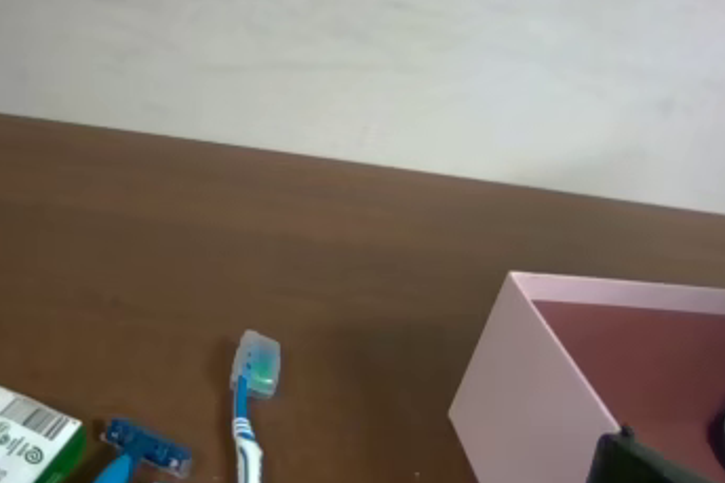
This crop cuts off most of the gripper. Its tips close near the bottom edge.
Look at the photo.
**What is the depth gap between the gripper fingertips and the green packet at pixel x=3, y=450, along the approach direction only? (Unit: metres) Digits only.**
0.12

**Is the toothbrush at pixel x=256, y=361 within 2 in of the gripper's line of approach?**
No.

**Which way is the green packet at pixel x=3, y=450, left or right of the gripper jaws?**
left

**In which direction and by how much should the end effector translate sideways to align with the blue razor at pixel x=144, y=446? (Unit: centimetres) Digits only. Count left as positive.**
5

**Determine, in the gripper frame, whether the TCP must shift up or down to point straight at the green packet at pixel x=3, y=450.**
down

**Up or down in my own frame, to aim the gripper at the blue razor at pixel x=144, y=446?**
down

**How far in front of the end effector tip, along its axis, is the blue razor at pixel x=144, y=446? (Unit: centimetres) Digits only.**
16

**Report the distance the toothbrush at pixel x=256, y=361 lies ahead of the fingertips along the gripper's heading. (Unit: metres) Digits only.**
0.22

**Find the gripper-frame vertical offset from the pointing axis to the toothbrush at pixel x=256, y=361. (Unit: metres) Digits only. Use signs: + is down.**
0.14

